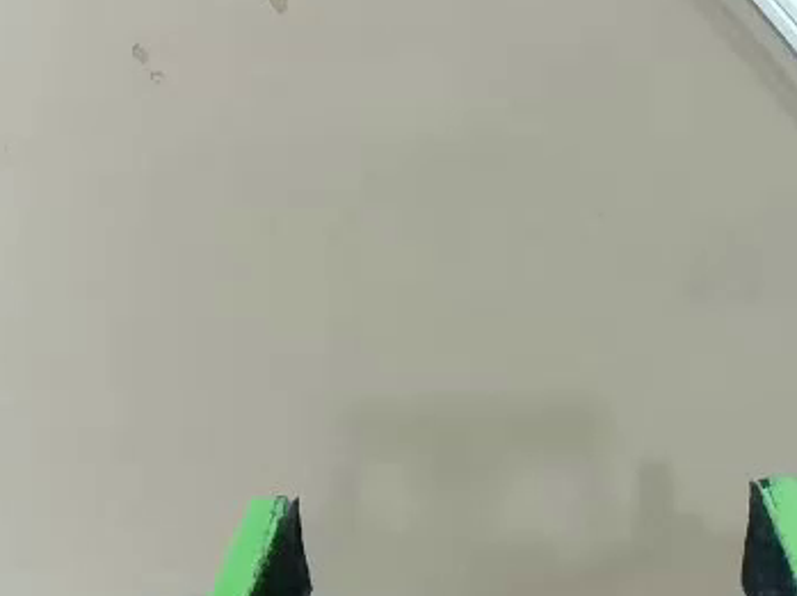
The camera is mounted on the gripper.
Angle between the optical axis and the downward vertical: 15°
